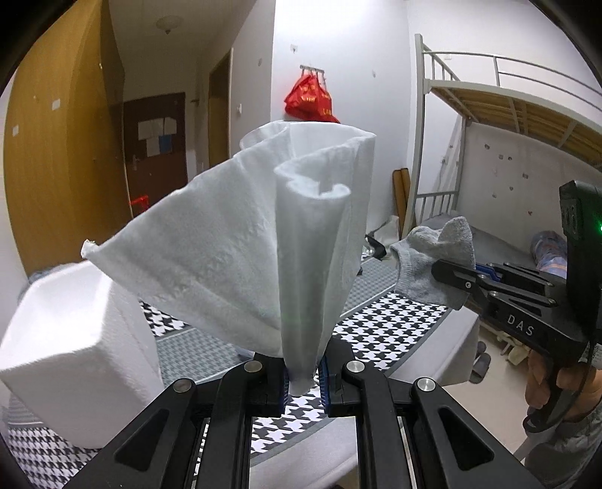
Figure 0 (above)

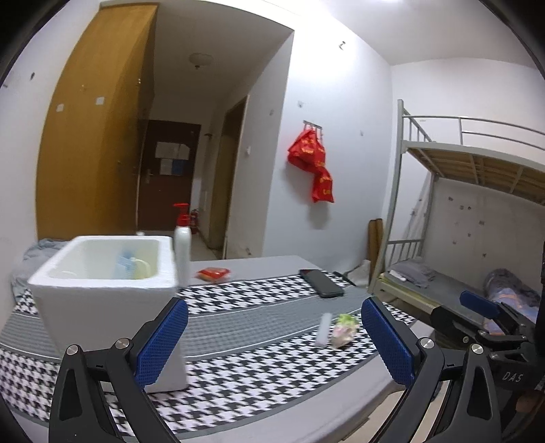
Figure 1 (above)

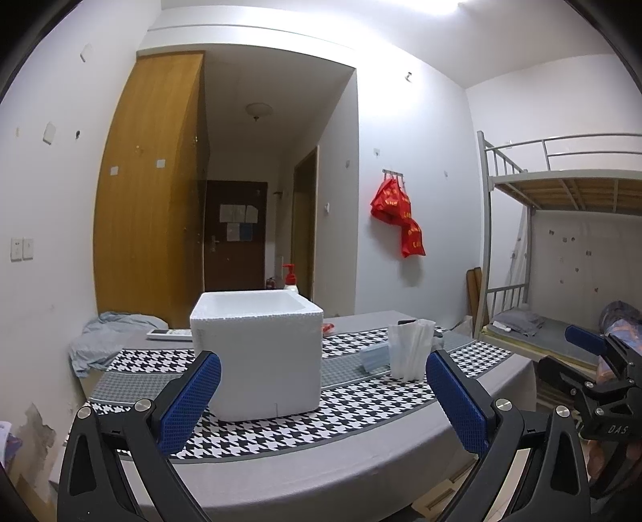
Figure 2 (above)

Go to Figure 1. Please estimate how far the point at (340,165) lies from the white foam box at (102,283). 199 centimeters
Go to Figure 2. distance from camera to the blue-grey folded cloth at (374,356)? 47 centimeters
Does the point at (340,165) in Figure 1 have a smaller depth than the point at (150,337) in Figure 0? no
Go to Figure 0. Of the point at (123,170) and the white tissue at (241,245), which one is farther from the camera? the point at (123,170)
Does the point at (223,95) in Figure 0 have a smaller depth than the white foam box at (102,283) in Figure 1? no
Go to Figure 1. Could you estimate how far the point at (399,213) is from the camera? 217 centimeters
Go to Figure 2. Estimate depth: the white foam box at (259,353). 30 centimeters
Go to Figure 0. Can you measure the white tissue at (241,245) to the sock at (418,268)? 17 centimeters
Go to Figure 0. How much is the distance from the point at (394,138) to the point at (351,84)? 76 centimeters
